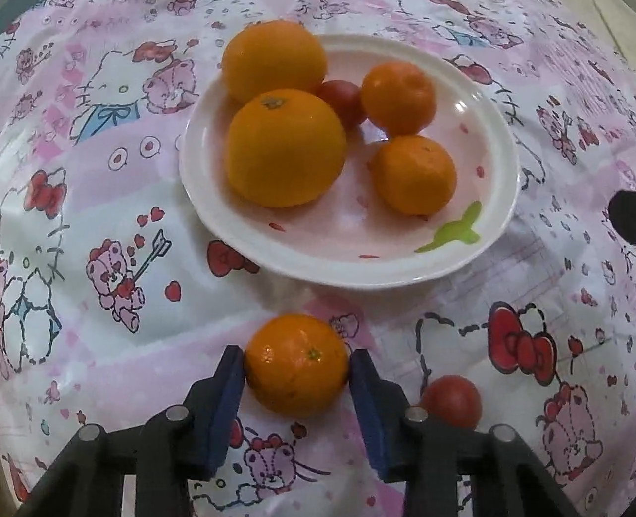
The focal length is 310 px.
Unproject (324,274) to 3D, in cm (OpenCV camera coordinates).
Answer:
(0.3, 0.6, 12.4)

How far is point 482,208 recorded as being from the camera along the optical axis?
0.144 metres

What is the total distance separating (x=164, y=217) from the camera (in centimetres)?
14.7

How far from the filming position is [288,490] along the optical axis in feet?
0.352

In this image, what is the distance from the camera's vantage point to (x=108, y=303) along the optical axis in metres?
0.129

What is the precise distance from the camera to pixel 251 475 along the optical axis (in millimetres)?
108

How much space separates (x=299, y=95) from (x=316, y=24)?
0.164 metres

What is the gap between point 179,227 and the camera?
14.6 centimetres

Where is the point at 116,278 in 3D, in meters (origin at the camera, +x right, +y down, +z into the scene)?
(-0.104, 0.009, 0.134)

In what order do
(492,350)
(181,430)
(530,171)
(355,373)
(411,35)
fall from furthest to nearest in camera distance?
(411,35) > (530,171) > (492,350) > (355,373) > (181,430)

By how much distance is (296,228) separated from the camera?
15.3 centimetres

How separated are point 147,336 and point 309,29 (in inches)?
10.45

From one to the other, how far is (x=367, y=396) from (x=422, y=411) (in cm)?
1.9

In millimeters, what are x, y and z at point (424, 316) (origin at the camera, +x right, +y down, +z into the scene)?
(53, 28, 142)

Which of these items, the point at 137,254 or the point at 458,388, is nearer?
the point at 458,388

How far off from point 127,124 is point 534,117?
30.2 centimetres

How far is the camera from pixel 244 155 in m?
0.129

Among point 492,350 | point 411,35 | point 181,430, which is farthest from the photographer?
point 411,35

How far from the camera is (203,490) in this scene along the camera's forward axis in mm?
101

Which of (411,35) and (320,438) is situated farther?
(411,35)

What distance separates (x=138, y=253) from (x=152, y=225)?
0.017m

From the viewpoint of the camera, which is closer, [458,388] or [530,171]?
[458,388]

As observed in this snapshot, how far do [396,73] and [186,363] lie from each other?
0.582 ft
